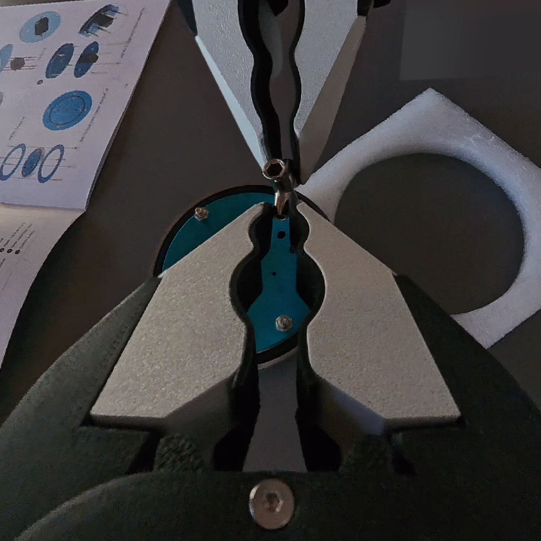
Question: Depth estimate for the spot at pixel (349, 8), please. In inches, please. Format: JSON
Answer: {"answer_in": 4.7}

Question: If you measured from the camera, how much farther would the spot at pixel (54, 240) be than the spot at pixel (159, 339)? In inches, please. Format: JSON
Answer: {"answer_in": 5.8}

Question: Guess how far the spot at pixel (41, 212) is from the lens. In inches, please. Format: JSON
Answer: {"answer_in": 9.9}

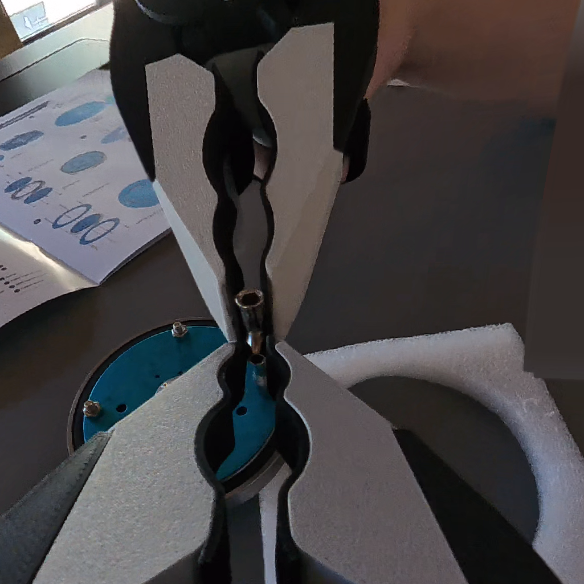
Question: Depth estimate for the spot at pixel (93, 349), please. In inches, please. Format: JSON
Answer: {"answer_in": 9.2}

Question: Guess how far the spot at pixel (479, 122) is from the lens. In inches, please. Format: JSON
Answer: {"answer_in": 14.5}

